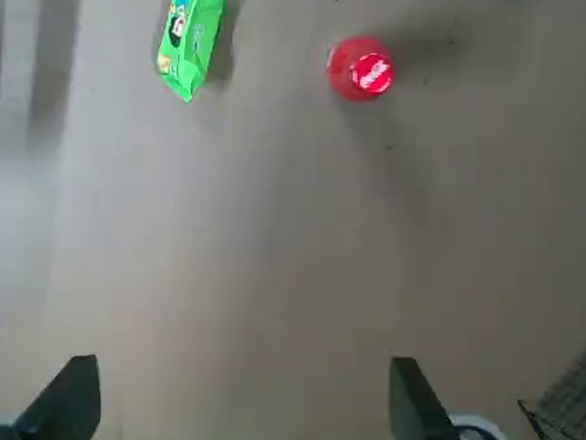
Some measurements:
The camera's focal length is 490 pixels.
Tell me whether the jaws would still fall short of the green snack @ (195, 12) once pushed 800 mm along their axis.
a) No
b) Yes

a)

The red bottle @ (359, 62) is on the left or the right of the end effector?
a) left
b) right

b)

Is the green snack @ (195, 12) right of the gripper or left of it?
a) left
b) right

a)

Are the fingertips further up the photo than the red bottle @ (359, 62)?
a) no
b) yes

a)

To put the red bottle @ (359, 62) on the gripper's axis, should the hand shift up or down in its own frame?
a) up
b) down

a)

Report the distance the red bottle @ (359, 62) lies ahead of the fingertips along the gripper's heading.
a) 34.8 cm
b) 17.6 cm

b)

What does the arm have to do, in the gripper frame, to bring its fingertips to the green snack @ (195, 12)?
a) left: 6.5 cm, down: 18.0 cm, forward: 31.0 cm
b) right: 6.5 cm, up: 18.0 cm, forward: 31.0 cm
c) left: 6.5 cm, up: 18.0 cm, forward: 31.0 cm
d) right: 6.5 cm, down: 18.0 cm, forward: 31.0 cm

c)

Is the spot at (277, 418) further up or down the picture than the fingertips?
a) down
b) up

a)

